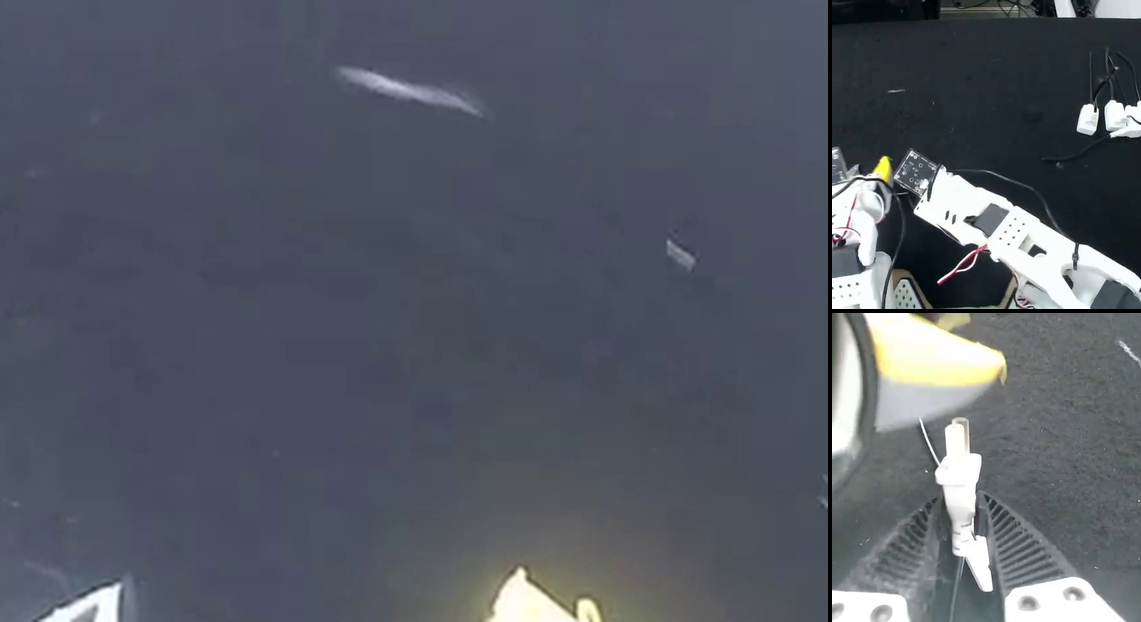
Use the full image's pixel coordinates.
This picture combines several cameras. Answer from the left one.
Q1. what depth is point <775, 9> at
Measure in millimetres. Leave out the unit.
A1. 353

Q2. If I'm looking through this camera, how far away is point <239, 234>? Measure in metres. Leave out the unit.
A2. 0.260

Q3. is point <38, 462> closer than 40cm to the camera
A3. Yes.

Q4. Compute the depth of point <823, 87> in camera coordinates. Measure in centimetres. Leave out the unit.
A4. 33.9

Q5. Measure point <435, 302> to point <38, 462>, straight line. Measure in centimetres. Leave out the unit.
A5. 9.2

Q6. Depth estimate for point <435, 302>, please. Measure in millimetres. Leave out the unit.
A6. 264

